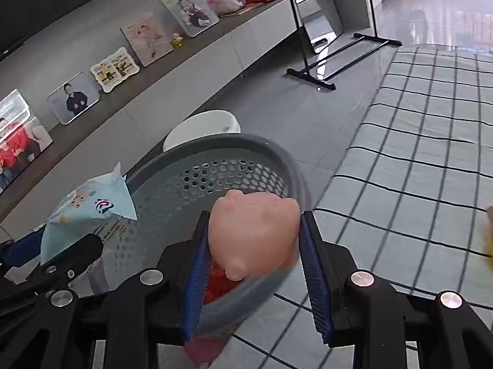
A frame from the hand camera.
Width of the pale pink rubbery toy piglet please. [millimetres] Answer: Something like 33 mm.
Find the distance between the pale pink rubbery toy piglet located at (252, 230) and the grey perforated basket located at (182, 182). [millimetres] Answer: ~339 mm
